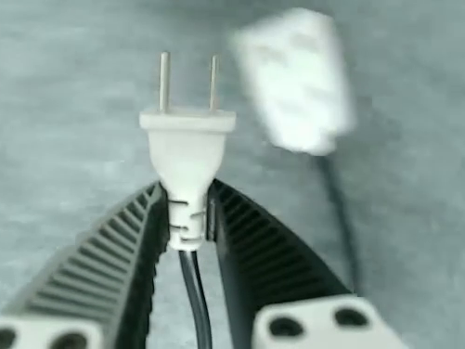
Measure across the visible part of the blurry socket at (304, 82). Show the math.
Real size ~ 4.1 cm
Edges: (250, 100), (345, 70)
Size in pixels = sqrt((345 - 250)**2 + (100 - 70)**2) = 100 px
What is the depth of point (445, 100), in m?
0.182
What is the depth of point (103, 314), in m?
0.078
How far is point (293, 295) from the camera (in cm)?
8.3
